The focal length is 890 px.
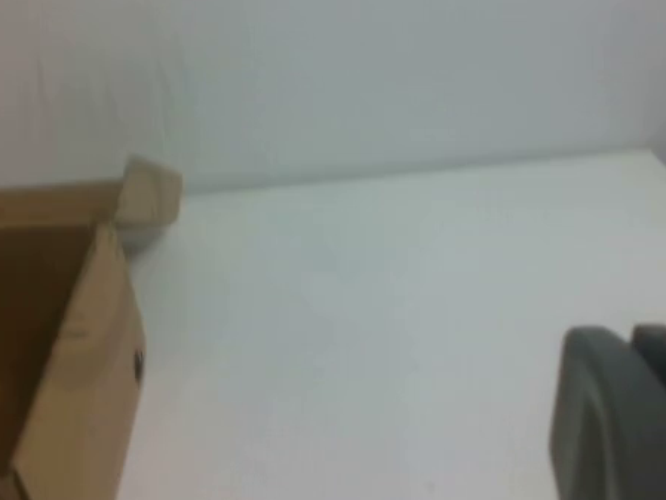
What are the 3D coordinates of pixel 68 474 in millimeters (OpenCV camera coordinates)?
(-127, 108, 427)

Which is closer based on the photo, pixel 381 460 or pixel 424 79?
pixel 381 460

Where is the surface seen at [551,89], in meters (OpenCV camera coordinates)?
(0.190, -0.140, 0.792)

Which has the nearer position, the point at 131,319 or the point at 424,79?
the point at 131,319

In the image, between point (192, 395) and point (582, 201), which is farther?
point (582, 201)

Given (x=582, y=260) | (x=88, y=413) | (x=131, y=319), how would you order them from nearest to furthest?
1. (x=88, y=413)
2. (x=131, y=319)
3. (x=582, y=260)

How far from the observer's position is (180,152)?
782mm

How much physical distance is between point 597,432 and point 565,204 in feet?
2.301

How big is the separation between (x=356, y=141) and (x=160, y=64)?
7.36 inches

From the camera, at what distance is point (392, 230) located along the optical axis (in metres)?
0.758

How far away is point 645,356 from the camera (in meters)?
0.106

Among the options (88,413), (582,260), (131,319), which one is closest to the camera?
(88,413)

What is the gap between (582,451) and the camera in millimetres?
109

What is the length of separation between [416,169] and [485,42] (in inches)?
5.31

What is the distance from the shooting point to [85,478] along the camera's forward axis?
453 mm

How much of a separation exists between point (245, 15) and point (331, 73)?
0.295 feet

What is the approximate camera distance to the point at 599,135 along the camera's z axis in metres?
0.830

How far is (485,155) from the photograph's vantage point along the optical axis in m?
0.825

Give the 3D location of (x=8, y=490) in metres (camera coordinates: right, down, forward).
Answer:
(-0.136, 0.100, 0.371)

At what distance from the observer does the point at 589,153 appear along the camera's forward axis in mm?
843

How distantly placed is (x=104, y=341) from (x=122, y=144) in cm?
31.3

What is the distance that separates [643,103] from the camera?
0.814 m

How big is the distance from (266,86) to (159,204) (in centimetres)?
13.5
